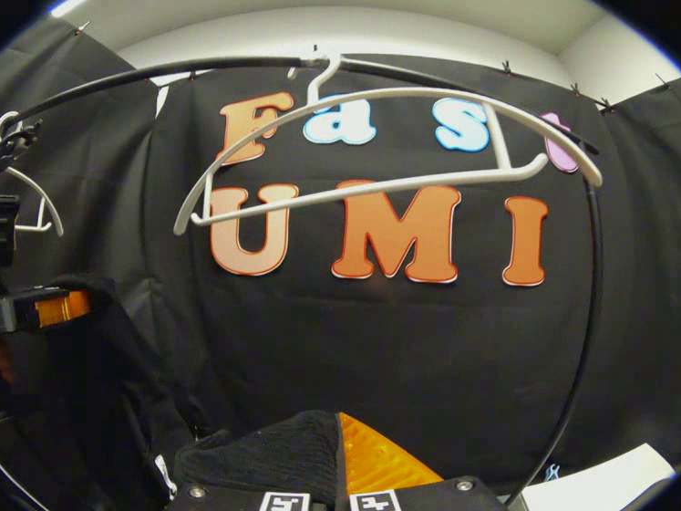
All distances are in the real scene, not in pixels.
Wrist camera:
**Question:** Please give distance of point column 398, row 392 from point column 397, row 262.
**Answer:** The distance is about 45.3 cm.

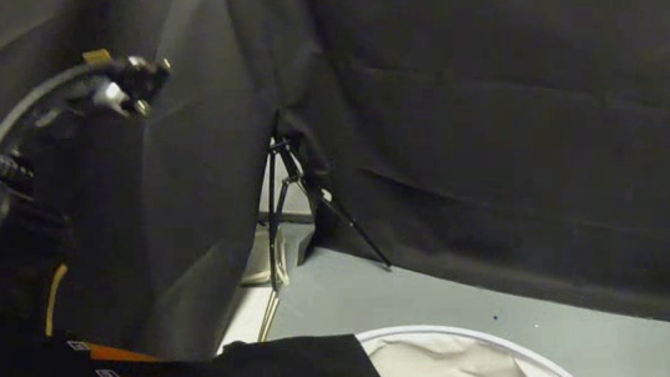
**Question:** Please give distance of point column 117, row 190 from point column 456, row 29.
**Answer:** The distance is about 84.0 cm.

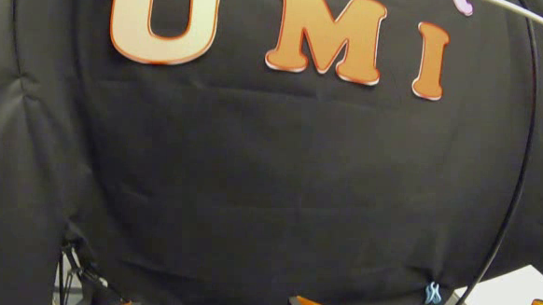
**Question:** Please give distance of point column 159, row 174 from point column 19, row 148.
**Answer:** The distance is about 42.3 cm.

